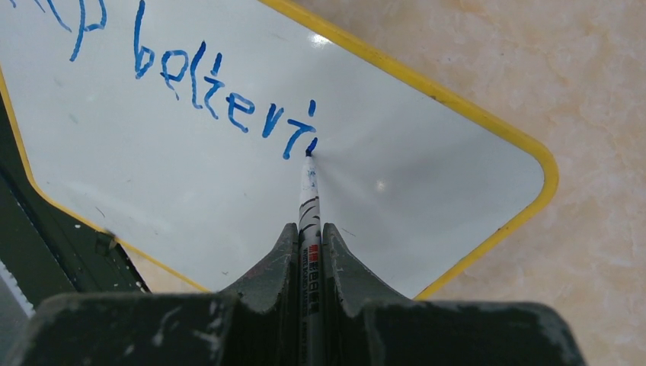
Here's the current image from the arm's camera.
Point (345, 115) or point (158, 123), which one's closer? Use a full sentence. Of point (158, 123) and point (345, 115), nearest the camera position is point (345, 115).
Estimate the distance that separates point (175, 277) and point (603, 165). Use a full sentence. Point (175, 277) and point (603, 165) are 47.5cm apart.
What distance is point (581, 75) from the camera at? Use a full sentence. The distance from the camera to point (581, 75) comes out to 34.2cm.
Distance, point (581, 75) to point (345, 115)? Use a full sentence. Measured point to point, point (581, 75) and point (345, 115) are 31.8cm apart.
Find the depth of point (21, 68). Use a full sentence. The distance between the lens and point (21, 68) is 22.7cm.
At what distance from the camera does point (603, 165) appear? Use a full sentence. In this image, the depth of point (603, 165) is roughly 34.4cm.
